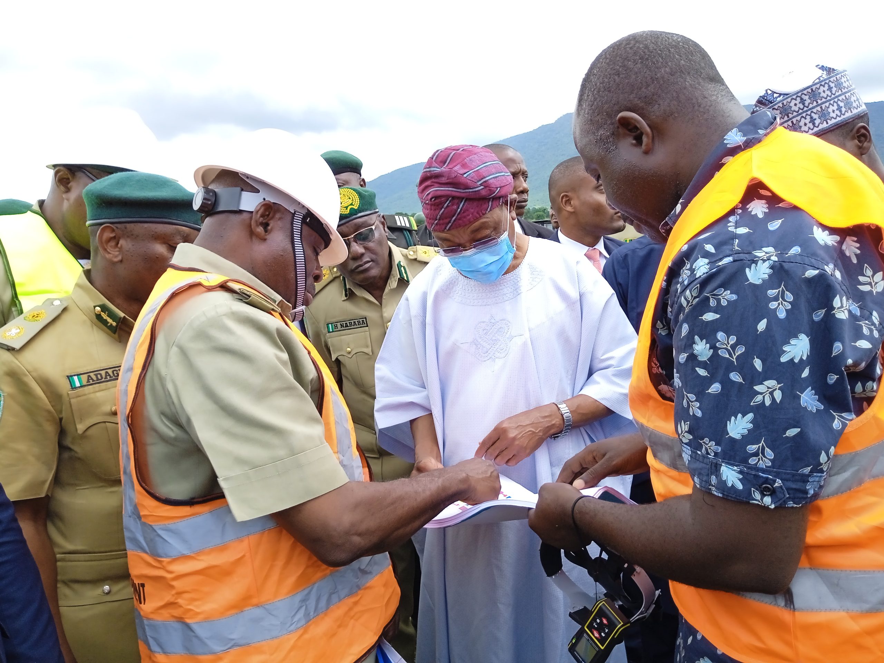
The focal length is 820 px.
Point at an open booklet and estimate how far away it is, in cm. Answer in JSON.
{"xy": [506, 505], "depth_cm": 136.4}
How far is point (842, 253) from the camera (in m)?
0.94
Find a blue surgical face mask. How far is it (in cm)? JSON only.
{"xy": [486, 260], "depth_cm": 170.2}
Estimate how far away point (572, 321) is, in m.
1.70
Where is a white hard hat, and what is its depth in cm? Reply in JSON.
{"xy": [284, 179], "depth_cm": 134.6}
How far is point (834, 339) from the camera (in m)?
0.90
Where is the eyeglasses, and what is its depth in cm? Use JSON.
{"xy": [473, 246], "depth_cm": 169.9}
